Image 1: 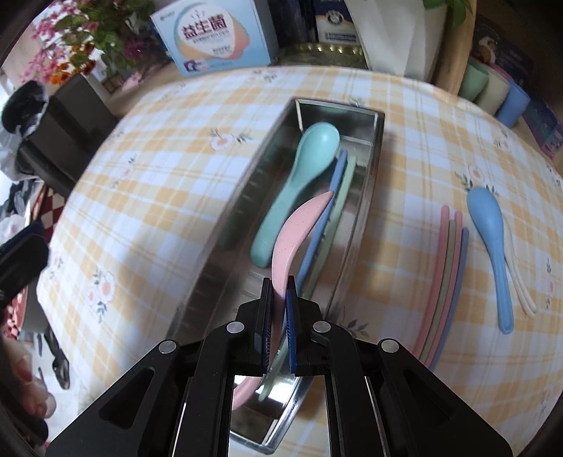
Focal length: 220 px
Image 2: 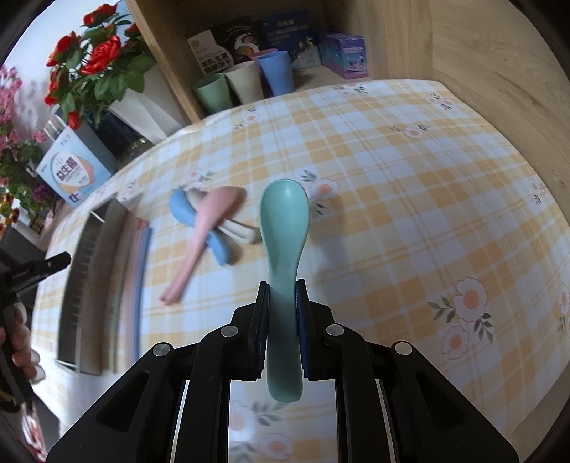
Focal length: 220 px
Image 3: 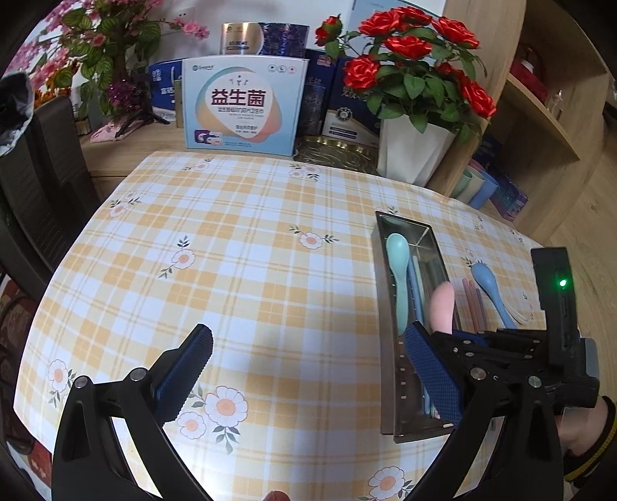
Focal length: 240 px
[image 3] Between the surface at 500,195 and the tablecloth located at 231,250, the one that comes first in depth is the tablecloth located at 231,250.
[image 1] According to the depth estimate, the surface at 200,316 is 143 millimeters from the camera.
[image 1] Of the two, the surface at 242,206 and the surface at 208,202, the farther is the surface at 208,202.
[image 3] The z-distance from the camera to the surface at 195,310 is 225 millimeters.
